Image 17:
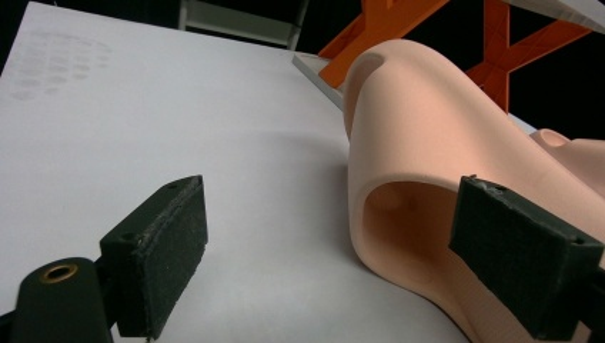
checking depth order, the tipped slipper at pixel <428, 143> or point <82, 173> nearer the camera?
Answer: The tipped slipper at pixel <428, 143>.
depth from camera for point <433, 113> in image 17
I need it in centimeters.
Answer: 14.9 centimeters.
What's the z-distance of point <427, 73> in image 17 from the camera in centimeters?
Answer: 16.7 centimeters.
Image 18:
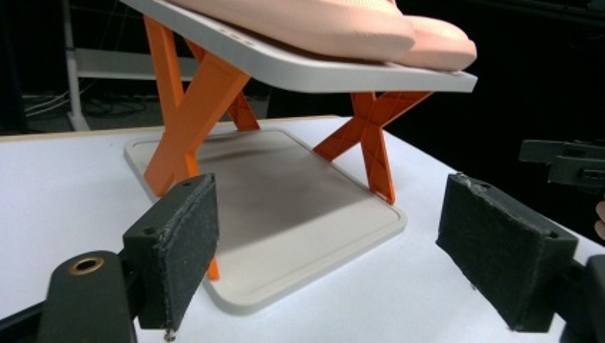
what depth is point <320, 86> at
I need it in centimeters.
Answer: 14.6 centimeters.
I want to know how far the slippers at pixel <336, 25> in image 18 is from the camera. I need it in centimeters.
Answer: 15.8 centimeters.
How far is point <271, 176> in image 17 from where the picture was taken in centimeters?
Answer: 21.9 centimeters.
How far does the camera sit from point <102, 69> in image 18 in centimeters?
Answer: 169.8 centimeters.
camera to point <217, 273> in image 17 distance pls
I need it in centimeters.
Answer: 14.6 centimeters.
